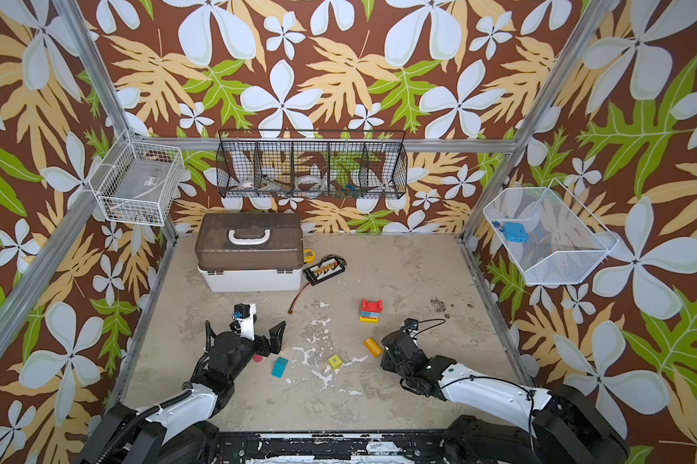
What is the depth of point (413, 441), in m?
0.769
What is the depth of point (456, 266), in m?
1.152
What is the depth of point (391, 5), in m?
0.698
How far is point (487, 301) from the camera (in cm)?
107.3
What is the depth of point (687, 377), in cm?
52.8
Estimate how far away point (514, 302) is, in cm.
99.2
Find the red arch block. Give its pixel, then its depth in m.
(366, 305), 0.951 m
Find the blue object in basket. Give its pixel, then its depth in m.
(515, 232), 0.876 m
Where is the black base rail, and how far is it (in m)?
(384, 449), 0.764 m
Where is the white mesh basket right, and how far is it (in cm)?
(565, 243), 78.6 cm
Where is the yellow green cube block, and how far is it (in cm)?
(334, 361), 87.6 cm
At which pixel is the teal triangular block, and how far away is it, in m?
(278, 367), 0.881 m
